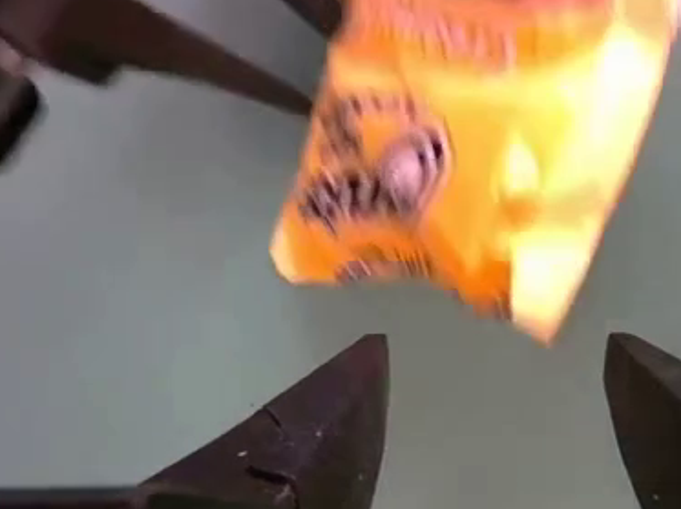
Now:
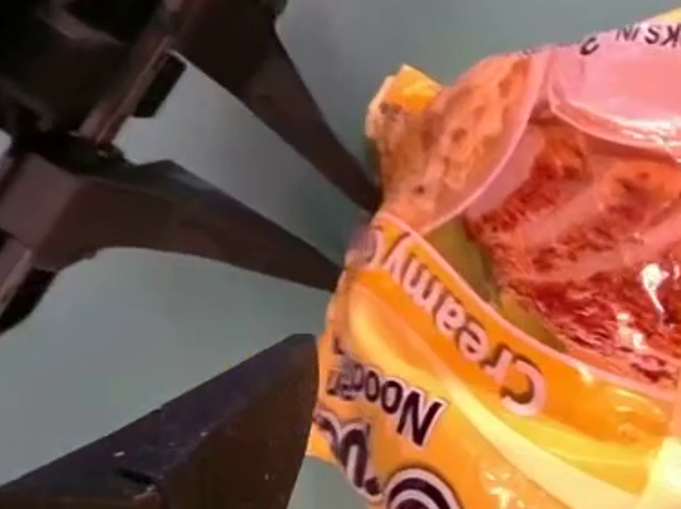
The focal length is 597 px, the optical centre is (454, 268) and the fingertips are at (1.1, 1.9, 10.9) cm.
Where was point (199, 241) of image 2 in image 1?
[196, 70]
